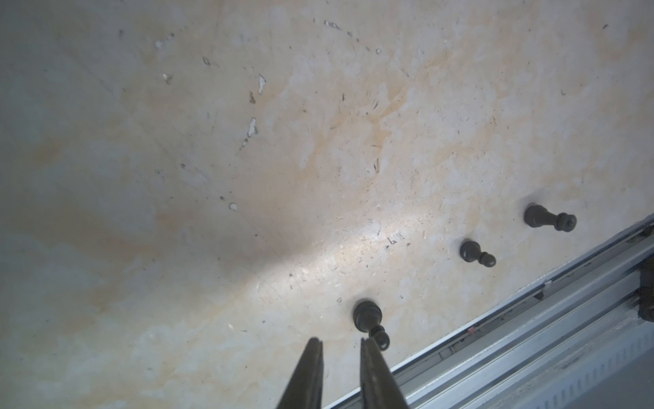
- the black pawn at <471, 252> horizontal side vs hand: right
- the black pawn at <471, 252> approach-axis distance ahead of gripper (millimeters): 76
